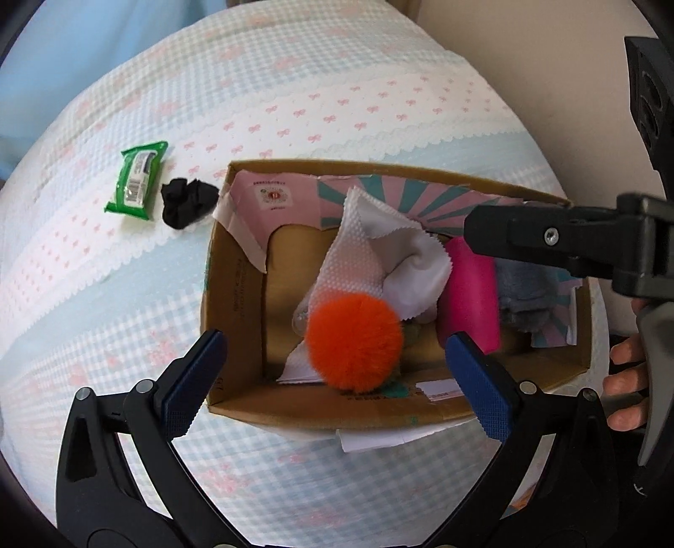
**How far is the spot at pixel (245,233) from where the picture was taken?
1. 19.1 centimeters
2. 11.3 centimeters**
1.

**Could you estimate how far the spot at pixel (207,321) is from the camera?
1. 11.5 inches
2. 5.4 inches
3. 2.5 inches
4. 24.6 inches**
2.

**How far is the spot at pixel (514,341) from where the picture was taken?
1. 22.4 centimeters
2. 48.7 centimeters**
1.

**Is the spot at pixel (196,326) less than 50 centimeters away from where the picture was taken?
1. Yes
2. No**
1.

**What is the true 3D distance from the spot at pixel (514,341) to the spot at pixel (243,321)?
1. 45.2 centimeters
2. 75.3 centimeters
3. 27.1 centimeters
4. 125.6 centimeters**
3.

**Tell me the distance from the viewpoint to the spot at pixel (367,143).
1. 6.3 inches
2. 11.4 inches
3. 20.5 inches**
2.

